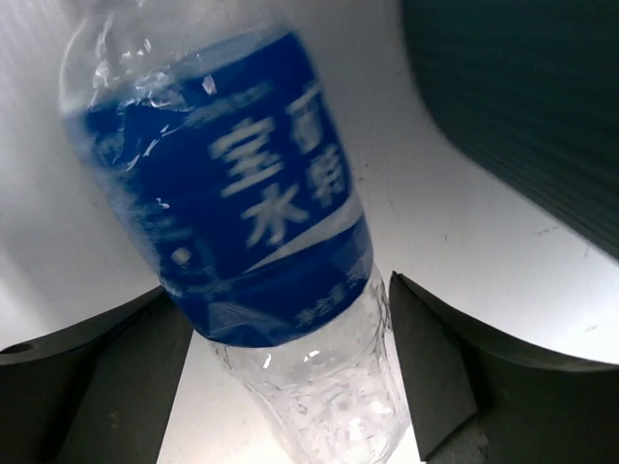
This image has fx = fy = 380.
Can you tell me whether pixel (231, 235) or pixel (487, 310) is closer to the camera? pixel (231, 235)
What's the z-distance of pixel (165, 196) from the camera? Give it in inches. approximately 3.0 inches
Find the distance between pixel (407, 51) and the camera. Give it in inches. approximately 5.2 inches
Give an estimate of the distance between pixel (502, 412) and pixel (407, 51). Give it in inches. approximately 4.7 inches
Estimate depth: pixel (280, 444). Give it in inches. approximately 9.0 inches
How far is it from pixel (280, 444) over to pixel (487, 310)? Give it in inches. approximately 5.8 inches
